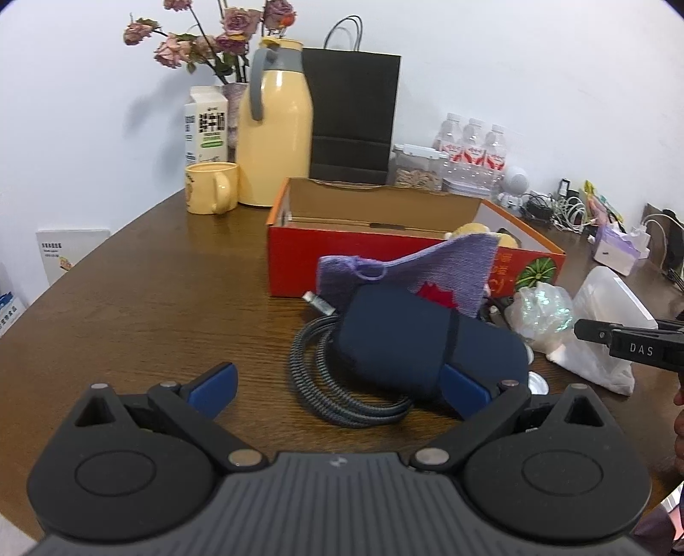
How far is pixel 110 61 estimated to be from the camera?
56.4cm

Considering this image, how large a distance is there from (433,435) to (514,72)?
906 mm

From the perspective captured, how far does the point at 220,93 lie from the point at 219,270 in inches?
17.81

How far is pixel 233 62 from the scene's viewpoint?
1.732ft

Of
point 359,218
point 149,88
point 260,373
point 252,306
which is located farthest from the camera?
point 149,88

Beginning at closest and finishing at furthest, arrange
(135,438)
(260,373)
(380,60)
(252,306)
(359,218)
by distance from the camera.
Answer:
(135,438)
(260,373)
(252,306)
(359,218)
(380,60)

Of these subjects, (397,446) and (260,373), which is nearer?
(397,446)

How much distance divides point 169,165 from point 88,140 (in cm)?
33.1

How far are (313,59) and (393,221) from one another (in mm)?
405

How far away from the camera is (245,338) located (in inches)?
9.92

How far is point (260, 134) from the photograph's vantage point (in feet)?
1.616

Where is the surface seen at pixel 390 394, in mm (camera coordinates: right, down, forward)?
(34, 76, 212)

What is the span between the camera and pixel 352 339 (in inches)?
7.60

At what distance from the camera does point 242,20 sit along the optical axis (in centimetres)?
41.4

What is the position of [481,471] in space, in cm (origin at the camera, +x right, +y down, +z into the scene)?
(2.8, 3.7, 5.2)

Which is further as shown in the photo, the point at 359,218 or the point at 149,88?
the point at 149,88

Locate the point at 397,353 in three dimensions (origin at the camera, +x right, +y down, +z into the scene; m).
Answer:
(0.034, 0.041, 0.189)

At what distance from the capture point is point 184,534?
1.38 inches

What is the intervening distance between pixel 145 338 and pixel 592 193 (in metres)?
1.148

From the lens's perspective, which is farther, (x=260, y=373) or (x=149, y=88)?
(x=149, y=88)

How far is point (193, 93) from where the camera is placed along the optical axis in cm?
51.5

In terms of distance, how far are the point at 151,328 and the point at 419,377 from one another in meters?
0.223

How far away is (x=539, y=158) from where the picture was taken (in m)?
0.750
